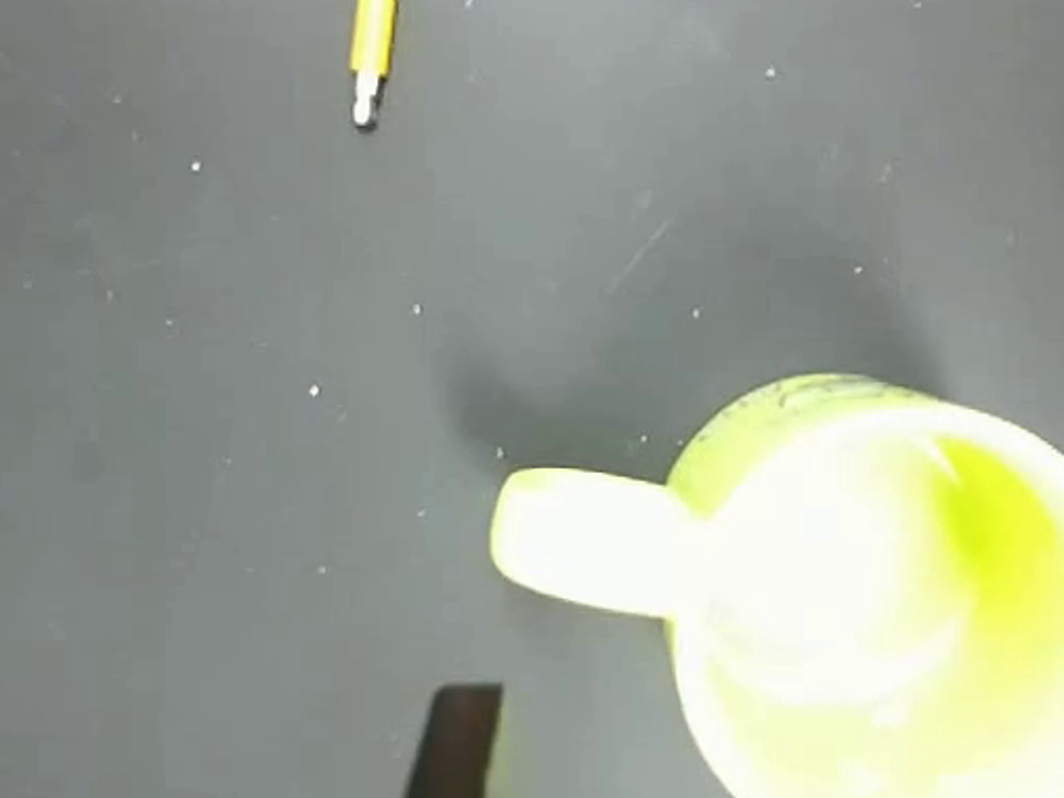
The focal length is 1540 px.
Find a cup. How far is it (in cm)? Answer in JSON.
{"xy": [911, 639], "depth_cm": 37.1}
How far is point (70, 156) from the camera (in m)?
0.349
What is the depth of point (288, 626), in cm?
37.3
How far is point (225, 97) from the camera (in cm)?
34.8
